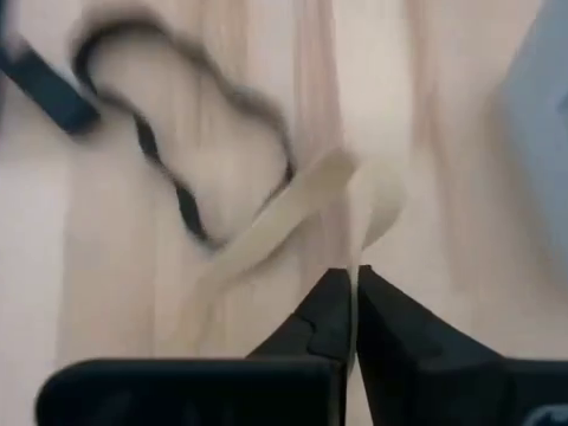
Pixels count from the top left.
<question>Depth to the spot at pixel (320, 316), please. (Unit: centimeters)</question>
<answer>Approximately 7.2 centimeters</answer>
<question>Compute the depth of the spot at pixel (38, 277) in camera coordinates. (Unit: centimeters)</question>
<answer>Approximately 19.6 centimeters</answer>
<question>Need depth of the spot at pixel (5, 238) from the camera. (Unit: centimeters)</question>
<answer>Approximately 20.2 centimeters</answer>
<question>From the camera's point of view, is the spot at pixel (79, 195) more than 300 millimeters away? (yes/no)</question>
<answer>No</answer>
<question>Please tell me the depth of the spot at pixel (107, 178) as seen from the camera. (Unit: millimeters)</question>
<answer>Approximately 203 millimeters</answer>
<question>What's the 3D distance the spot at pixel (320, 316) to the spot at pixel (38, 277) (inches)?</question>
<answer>Approximately 7.0 inches</answer>
